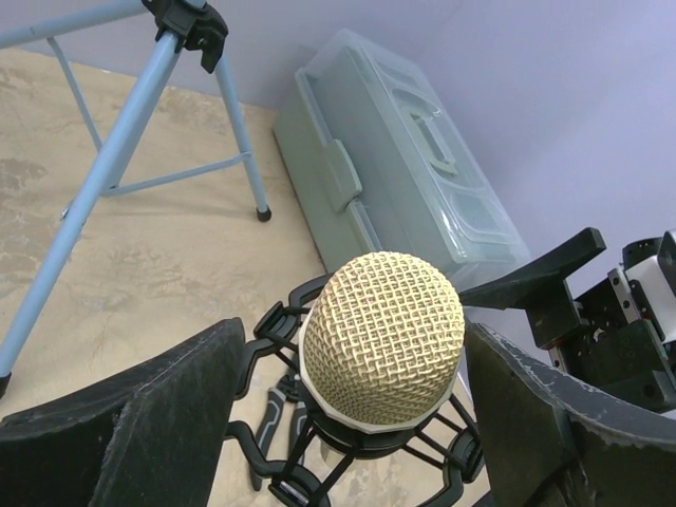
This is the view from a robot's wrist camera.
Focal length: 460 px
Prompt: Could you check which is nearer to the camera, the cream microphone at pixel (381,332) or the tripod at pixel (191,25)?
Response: cream microphone

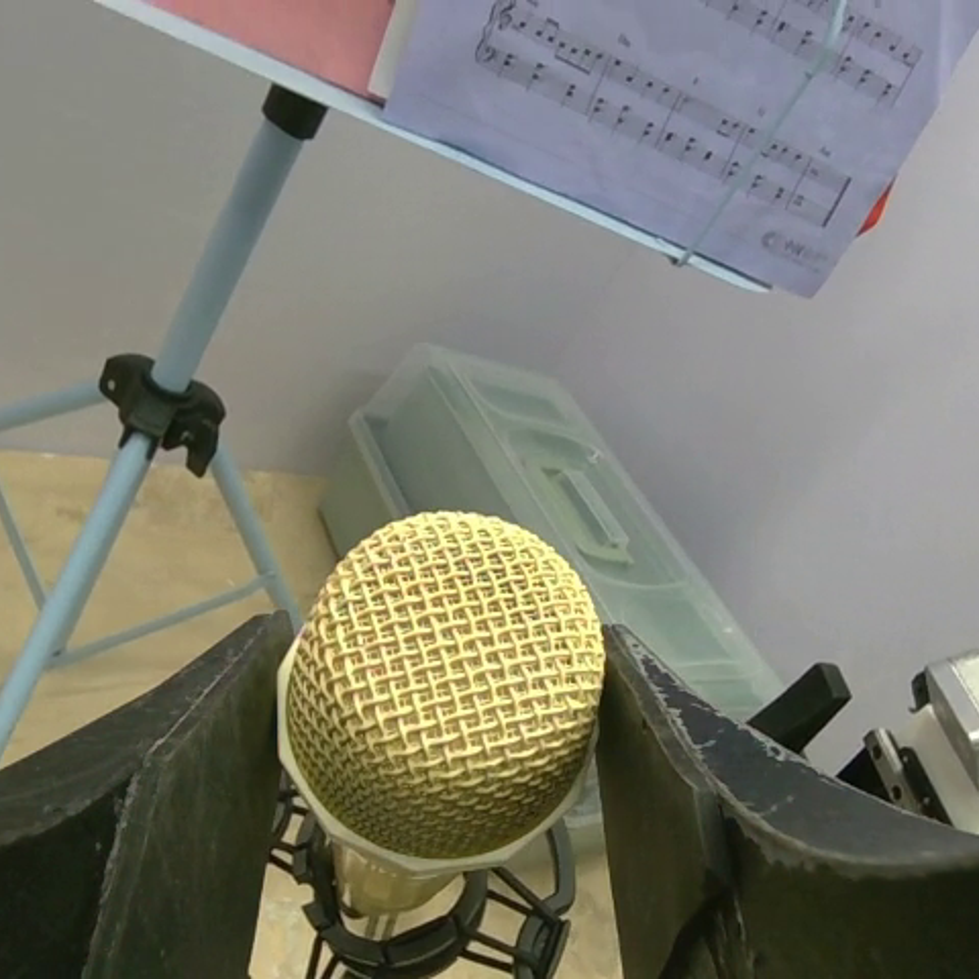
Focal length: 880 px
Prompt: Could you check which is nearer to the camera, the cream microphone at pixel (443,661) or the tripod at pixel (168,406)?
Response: cream microphone

